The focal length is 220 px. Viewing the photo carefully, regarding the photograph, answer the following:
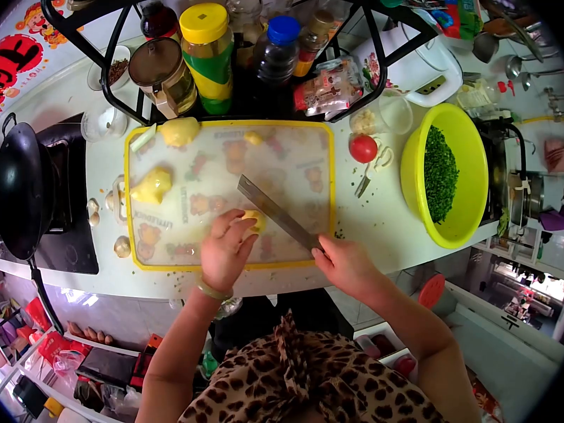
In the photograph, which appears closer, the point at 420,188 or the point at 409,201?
the point at 420,188

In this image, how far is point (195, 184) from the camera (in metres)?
0.390

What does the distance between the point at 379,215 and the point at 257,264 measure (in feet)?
1.017

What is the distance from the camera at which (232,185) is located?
1.326 ft

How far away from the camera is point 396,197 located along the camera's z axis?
0.491m

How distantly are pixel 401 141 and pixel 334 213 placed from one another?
268mm

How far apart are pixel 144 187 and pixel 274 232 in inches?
10.50

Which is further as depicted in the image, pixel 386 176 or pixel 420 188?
pixel 386 176

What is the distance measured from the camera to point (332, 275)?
12.27 inches

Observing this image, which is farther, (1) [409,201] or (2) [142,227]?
(1) [409,201]

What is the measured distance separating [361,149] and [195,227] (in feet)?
1.235

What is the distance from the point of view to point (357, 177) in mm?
468

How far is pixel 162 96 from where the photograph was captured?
24.3cm

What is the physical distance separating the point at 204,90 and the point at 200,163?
0.154m

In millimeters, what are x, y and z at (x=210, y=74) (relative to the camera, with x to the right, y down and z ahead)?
(-91, -180, 231)

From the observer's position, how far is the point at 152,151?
0.360 m

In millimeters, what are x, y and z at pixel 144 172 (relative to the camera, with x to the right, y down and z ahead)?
(-268, -77, 357)

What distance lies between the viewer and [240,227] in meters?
0.335

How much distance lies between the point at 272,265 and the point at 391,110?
1.528 ft

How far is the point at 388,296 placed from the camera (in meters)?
0.285

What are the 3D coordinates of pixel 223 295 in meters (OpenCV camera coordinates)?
(-0.096, 0.140, 0.332)
